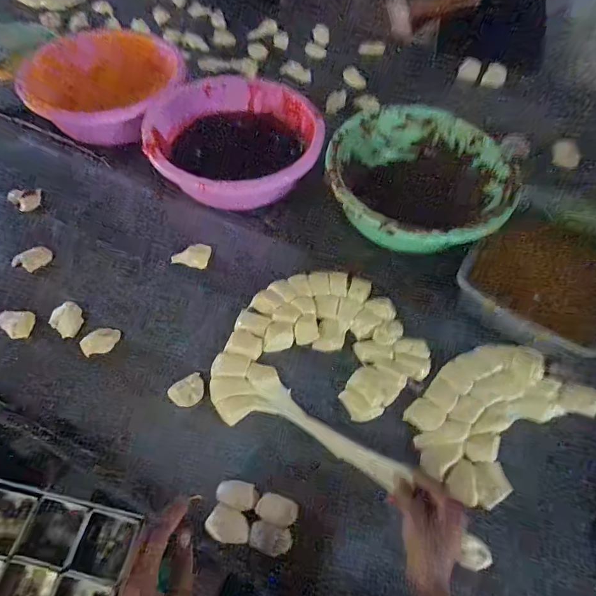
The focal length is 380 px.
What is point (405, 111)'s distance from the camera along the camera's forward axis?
814 millimetres

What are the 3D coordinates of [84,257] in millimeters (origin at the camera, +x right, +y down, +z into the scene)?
(-422, -80, 740)

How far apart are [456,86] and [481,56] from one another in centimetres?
9.0

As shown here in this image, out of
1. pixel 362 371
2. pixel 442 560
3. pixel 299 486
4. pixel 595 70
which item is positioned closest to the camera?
pixel 442 560

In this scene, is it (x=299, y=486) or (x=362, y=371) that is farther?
(x=362, y=371)

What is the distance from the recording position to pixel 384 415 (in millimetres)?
603

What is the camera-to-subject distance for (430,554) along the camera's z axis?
43.3 centimetres

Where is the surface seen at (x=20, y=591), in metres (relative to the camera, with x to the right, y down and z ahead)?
(-0.511, 0.541, 0.680)

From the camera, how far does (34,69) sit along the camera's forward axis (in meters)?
0.857

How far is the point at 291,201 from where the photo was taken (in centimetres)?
75.6

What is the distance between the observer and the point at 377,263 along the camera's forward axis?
0.712 meters

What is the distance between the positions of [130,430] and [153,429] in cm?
3.7

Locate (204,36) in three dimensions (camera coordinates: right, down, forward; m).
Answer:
(-0.284, -0.790, 1.152)

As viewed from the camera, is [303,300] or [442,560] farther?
[303,300]

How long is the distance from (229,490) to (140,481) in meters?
0.132

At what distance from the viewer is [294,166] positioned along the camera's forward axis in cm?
74.6

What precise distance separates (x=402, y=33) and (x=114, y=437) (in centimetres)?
126.5

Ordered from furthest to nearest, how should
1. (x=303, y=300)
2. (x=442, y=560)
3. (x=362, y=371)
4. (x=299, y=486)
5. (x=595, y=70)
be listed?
(x=595, y=70), (x=303, y=300), (x=362, y=371), (x=299, y=486), (x=442, y=560)

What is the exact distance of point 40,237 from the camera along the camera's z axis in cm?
75.0

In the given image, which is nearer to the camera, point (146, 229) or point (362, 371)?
point (362, 371)

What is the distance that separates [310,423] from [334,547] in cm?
16.2

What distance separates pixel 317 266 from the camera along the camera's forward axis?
738 mm

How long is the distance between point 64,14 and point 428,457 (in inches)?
61.64
